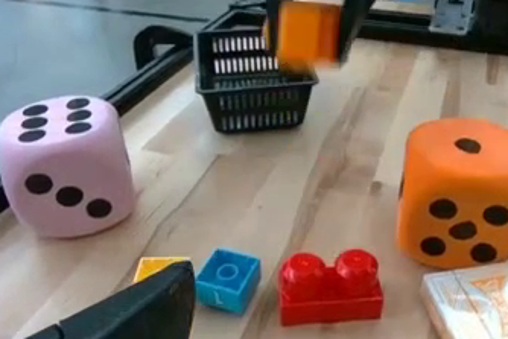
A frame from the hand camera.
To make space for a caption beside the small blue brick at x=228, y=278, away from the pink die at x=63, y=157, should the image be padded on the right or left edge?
Right.
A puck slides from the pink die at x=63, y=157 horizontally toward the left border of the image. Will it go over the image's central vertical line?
No.
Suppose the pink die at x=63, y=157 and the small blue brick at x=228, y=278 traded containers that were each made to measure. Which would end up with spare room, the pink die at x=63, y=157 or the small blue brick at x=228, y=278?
The small blue brick.
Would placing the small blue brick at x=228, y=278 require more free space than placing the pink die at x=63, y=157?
No.
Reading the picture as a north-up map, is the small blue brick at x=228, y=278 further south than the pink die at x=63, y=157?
Yes.
